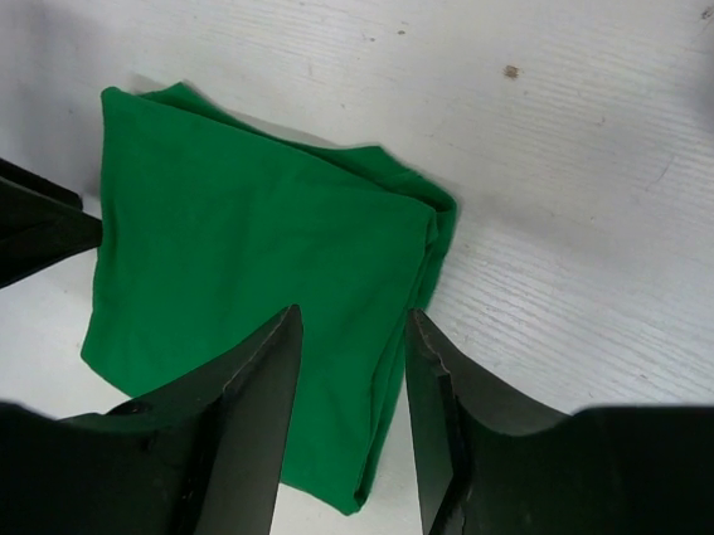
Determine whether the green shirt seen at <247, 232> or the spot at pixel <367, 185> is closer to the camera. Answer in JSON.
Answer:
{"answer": "spot at pixel <367, 185>"}
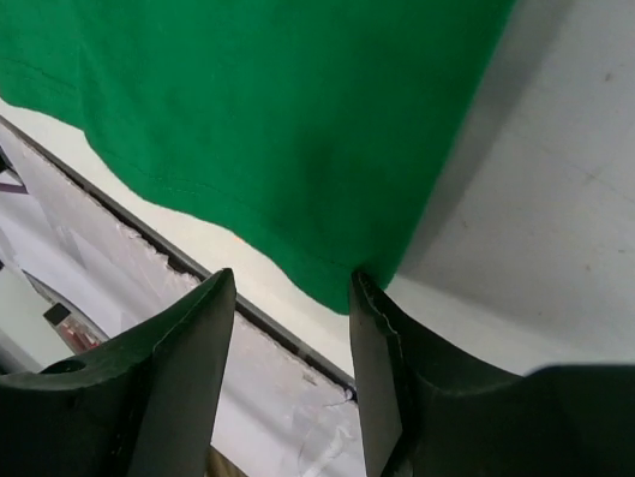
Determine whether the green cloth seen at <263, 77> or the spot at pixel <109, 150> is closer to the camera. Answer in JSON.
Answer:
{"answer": "green cloth seen at <263, 77>"}
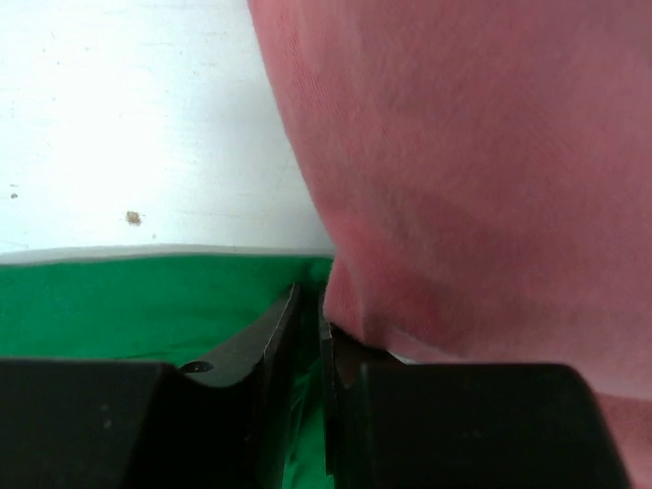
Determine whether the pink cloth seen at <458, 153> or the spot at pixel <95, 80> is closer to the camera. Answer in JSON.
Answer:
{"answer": "pink cloth seen at <458, 153>"}
